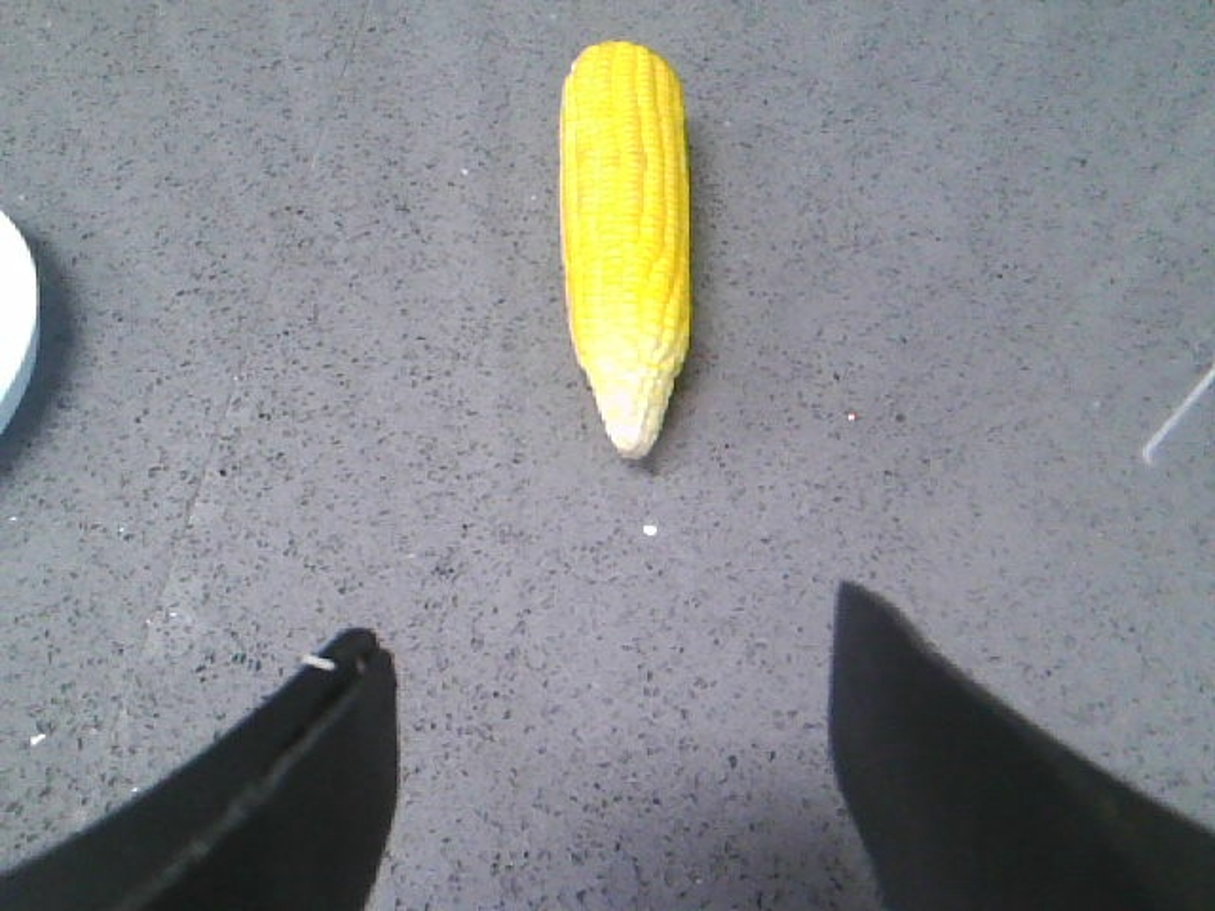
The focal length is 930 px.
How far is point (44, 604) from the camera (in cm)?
28.5
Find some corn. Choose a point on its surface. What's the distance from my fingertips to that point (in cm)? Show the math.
Where the fingertips would meet: pixel (625, 689), depth ≈ 11.7 cm
Corn: pixel (627, 228), depth ≈ 32.3 cm
Forward = object depth - fingertip depth = 32.3 - 11.7 = 20.6 cm
Right of the fingertips ≈ 0.6 cm
Down from the fingertips ≈ -10.3 cm
Total distance = √(forward² + right² + down²) = √(20.6² + 0.6² + (-10.3)²) = 23.0 cm
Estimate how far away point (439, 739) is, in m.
0.268
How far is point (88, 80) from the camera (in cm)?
42.0
